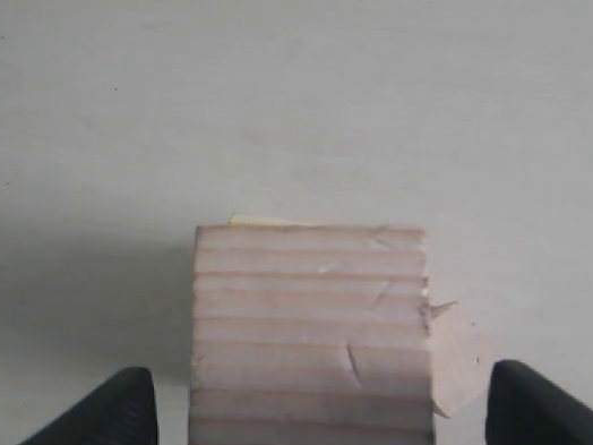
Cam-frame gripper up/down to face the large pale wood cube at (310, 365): Up
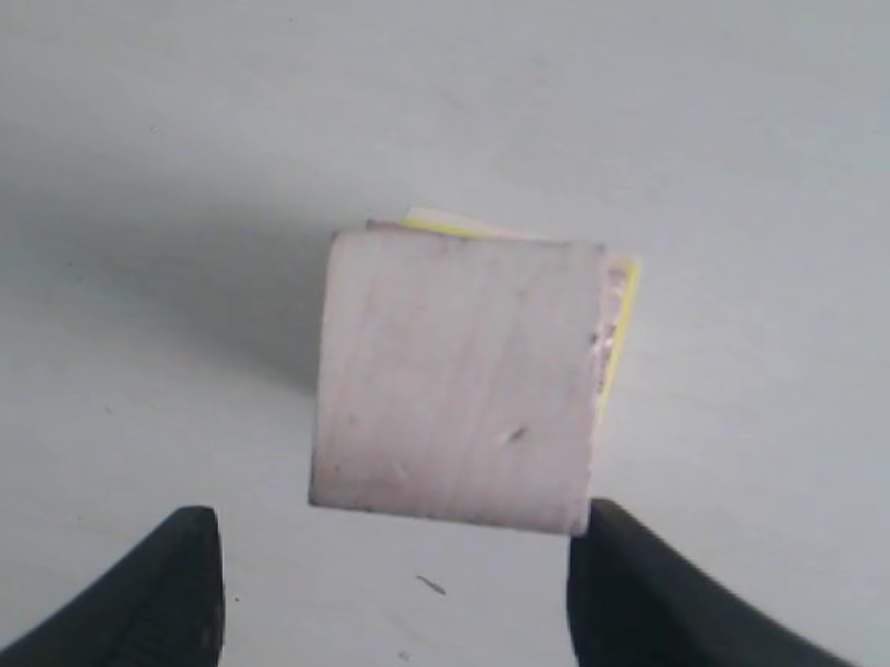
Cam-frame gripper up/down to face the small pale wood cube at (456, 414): Up
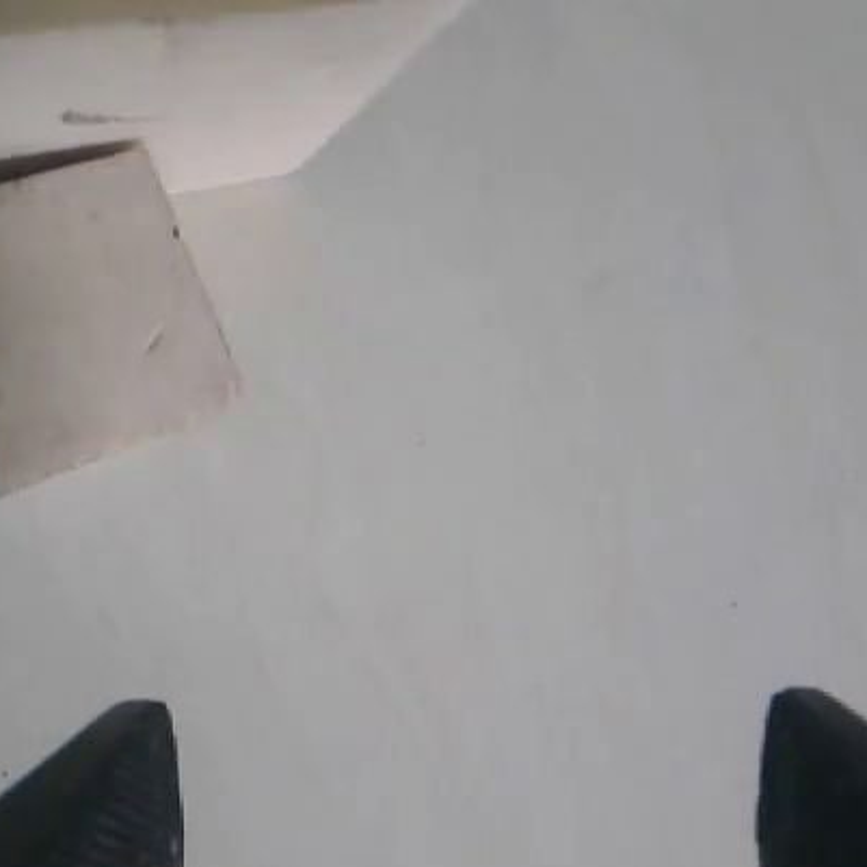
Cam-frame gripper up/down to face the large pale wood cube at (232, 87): Up
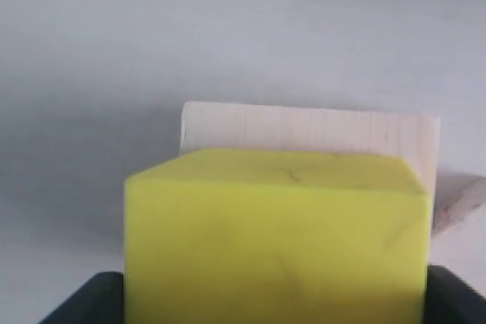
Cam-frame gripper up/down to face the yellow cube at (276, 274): Up
